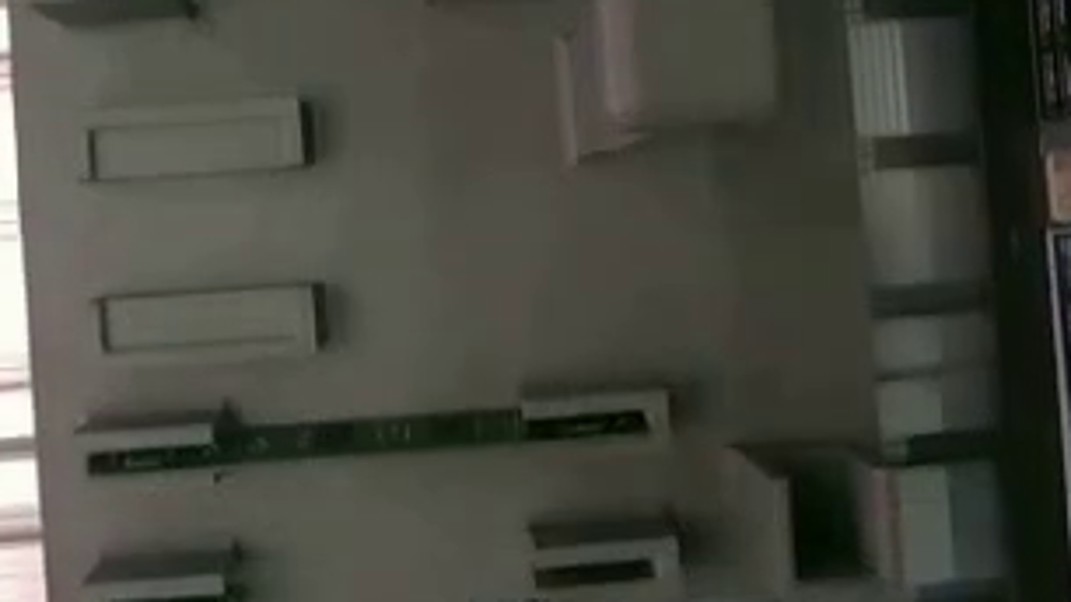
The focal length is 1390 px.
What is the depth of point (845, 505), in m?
0.335
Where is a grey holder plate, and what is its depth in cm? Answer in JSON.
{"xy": [400, 267], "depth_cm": 35.6}
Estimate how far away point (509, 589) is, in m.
0.352
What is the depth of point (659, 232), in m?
0.359
